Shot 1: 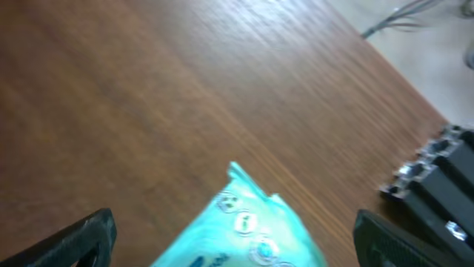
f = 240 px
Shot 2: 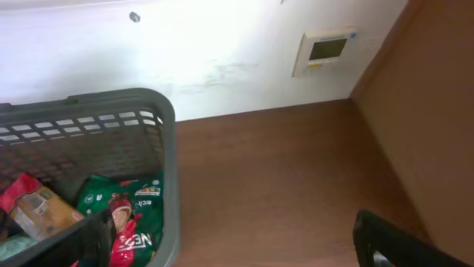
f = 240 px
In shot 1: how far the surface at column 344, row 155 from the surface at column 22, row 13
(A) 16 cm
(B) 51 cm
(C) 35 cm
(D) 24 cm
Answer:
(D) 24 cm
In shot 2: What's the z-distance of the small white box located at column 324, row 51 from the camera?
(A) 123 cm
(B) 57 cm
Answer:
(B) 57 cm
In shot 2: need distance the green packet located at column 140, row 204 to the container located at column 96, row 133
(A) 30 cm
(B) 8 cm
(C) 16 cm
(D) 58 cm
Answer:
(C) 16 cm
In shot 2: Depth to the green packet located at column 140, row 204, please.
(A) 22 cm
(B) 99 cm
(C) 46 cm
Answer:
(C) 46 cm
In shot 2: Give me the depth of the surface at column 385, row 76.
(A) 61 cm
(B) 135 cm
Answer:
(A) 61 cm
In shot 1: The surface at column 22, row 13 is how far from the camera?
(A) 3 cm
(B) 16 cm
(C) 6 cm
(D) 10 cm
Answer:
(B) 16 cm
